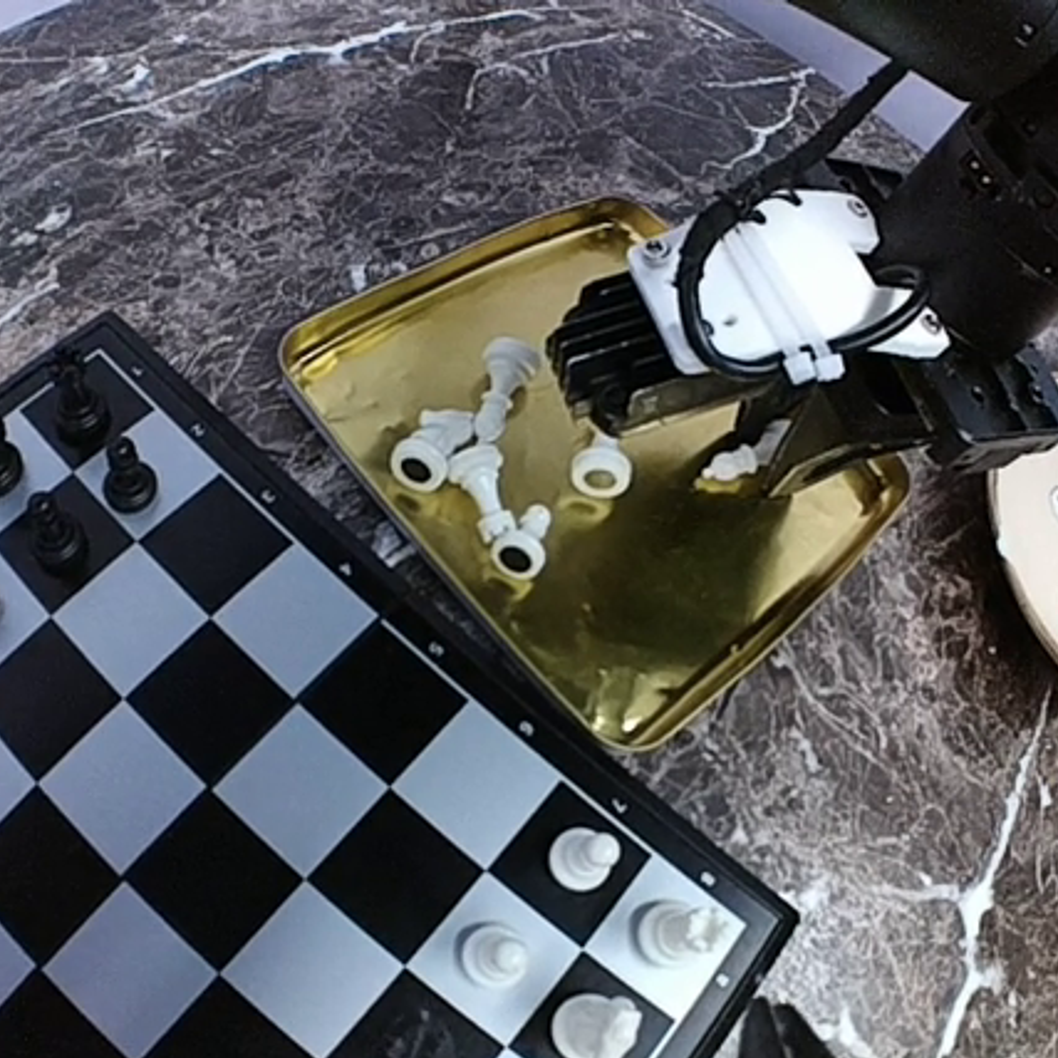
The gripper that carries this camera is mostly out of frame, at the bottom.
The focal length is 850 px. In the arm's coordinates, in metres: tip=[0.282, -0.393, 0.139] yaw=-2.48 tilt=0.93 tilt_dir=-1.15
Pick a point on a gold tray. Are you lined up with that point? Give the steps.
Gold tray: pixel (675, 583)
Where the gripper would land if lowered vertically: (448, 1019)
Error right in the image: about 0.065 m
Error up in the image: about 0.133 m
Image right, in the arm's axes = (cos(yaw), sin(yaw)) = (cos(-2.48), sin(-2.48)) = (-0.789, -0.614)
Image up, in the arm's axes = (-sin(yaw), cos(yaw)) = (0.614, -0.789)
Move = error right * image right + error up * image up = 0.065 * (-0.789, -0.614) + 0.133 * (0.614, -0.789) = (0.030, -0.145) m
Goal = tip + move = (0.282, -0.393) + (0.030, -0.145) = (0.312, -0.538) m
Length of the move = sqrt(0.030^2 + (-0.145)^2) = 0.148 m
Lined up (within 0.02 m)? 0.148 >= 0.02, so no
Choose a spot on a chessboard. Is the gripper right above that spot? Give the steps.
Chessboard: pixel (172, 804)
Where the gripper would land if lowered vertically: (448, 1019)
Error right in the image: about -0.073 m
Error up in the image: about 0.047 m
Image right, in the arm's axes = (cos(yaw), sin(yaw)) = (cos(-2.48), sin(-2.48)) = (-0.789, -0.614)
Image up, in the arm's axes = (-sin(yaw), cos(yaw)) = (0.614, -0.789)
Move = error right * image right + error up * image up = -0.073 * (-0.789, -0.614) + 0.047 * (0.614, -0.789) = (0.086, 0.008) m
Goal = tip + move = (0.282, -0.393) + (0.086, 0.008) = (0.368, -0.385) m
Length of the move = sqrt(0.086^2 + 0.008^2) = 0.086 m
Lined up (within 0.02 m)? 0.086 >= 0.02, so no
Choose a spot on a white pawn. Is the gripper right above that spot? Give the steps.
White pawn: pixel (585, 856)
Where the gripper would land if lowered vertically: (448, 1019)
Error right in the image: about 0.026 m
Error up in the image: about 0.040 m
Image right, in the arm's axes = (cos(yaw), sin(yaw)) = (cos(-2.48), sin(-2.48)) = (-0.789, -0.614)
Image up, in the arm's axes = (-sin(yaw), cos(yaw)) = (0.614, -0.789)
Move = error right * image right + error up * image up = 0.026 * (-0.789, -0.614) + 0.040 * (0.614, -0.789) = (0.004, -0.048) m
Goal = tip + move = (0.282, -0.393) + (0.004, -0.048) = (0.286, -0.441) m
Length of the move = sqrt(0.004^2 + (-0.048)^2) = 0.048 m
Lined up (within 0.02 m)? 0.048 >= 0.02, so no
